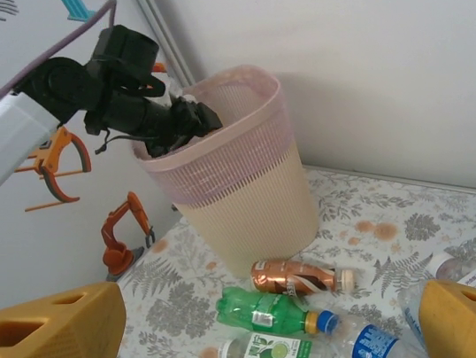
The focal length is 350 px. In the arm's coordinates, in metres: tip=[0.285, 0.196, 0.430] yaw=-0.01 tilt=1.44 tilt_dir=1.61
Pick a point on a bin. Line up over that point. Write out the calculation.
Bin: at (252, 190)
Going straight down, the gripper lands: below the picture
Gap right in the picture ≈ -0.109 m
Gap up in the picture ≈ 0.371 m
Picture right, in the arm's axes = (cos(yaw), sin(yaw)) = (cos(-0.01), sin(-0.01)) = (1.000, -0.010)
Picture up, in the arm's axes = (-sin(yaw), cos(yaw)) = (0.010, 1.000)
Move = gap right * picture right + gap up * picture up = -0.109 * (1.000, -0.010) + 0.371 * (0.010, 1.000) = (-0.105, 0.372) m
Target = tip + move = (0.285, 0.196) + (-0.105, 0.372) = (0.180, 0.568) m
Distance to move = sqrt((-0.105)^2 + 0.372^2) = 0.387 m
Lined up before moving (within 0.02 m)? 0.387 >= 0.02, so no
